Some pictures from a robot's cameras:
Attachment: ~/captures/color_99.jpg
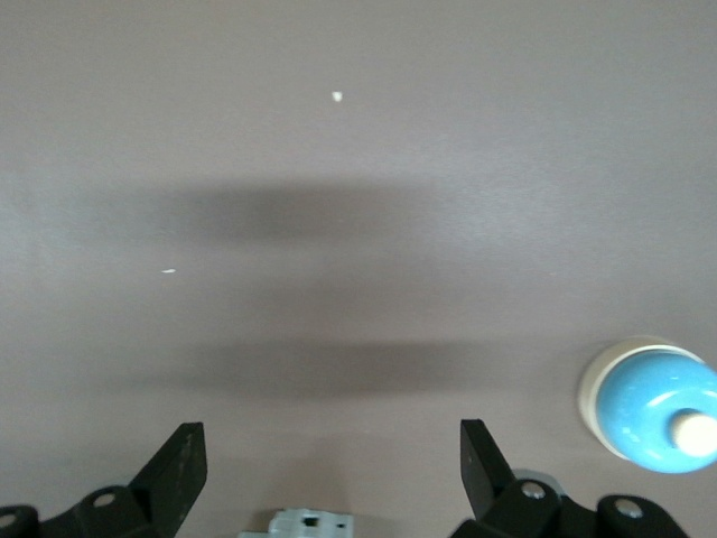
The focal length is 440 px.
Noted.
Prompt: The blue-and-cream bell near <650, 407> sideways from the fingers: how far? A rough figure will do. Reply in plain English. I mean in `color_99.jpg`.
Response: Lining my fingers up with the blue-and-cream bell near <650, 407> takes a sideways move of 144 millimeters to the right.

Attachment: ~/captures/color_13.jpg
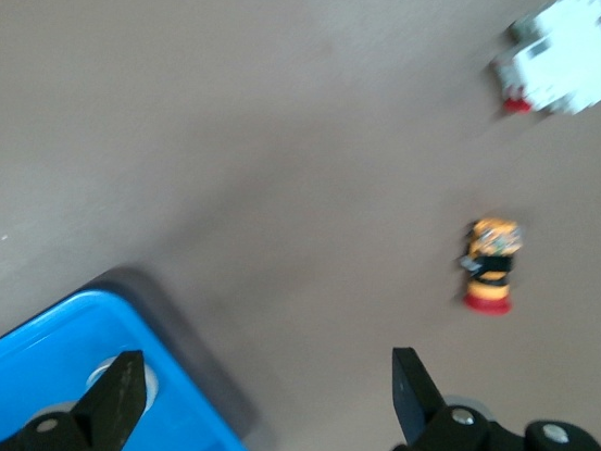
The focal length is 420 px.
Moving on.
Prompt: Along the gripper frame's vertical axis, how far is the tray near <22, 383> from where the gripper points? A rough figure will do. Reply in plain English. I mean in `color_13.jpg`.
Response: In the gripper frame, the vertical correction needed to align with the tray near <22, 383> is 145 millimeters down.

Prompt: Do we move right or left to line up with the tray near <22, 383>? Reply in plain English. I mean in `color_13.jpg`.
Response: The tray near <22, 383> lies to the gripper's left.

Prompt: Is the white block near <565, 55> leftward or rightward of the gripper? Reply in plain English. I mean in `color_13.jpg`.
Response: To grasp the white block near <565, 55>, the jaws have to slide right.

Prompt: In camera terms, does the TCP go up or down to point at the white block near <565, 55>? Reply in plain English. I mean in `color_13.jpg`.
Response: For the fingers to point right at the white block near <565, 55>, the wrist-cam view says move up.

